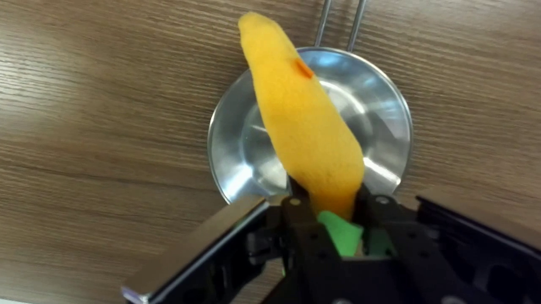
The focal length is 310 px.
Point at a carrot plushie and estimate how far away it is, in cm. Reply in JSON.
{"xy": [306, 123], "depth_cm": 14.6}
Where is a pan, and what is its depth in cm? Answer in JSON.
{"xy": [250, 177], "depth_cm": 24.8}
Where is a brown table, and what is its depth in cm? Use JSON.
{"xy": [93, 127], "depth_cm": 24.5}
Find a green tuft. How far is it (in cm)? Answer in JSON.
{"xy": [341, 232], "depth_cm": 9.9}
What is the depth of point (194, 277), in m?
0.086
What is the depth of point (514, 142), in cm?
23.5
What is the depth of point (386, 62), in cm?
21.7
